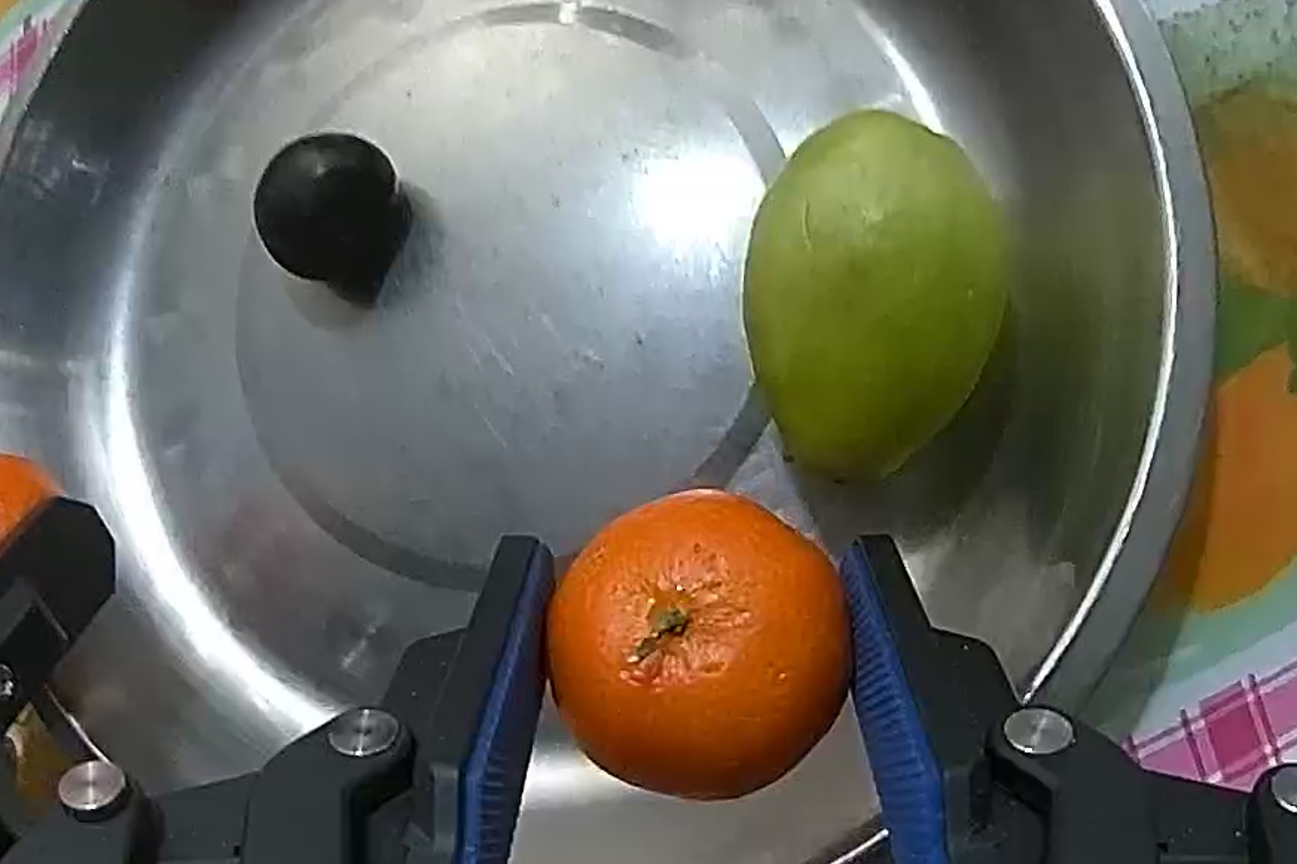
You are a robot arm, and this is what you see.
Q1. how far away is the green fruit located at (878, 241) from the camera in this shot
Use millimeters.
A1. 120 mm.

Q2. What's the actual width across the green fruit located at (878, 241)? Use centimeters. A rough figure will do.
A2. It's about 4 cm across.

